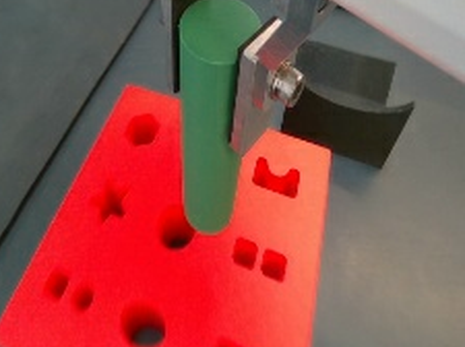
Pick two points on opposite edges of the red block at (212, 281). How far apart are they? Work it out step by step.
True span ≈ 22.7 cm
Edge pixels: (48, 229), (312, 314)
Span in the image = sqrt((312 - 48)^2 + (314 - 229)^2) = 277 px
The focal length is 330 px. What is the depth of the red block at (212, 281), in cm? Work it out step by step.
Distance from the camera = focal length * true span / span in the image = 330 * 22.7 / 277 = 27.0 cm
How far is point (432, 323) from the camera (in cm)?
28.8
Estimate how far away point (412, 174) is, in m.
0.36
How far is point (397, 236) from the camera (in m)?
0.33
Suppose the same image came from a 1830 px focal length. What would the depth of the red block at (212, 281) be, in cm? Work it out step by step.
Distance from the camera = focal length * true span / span in the image = 1830 * 22.7 / 277 = 150.0 cm
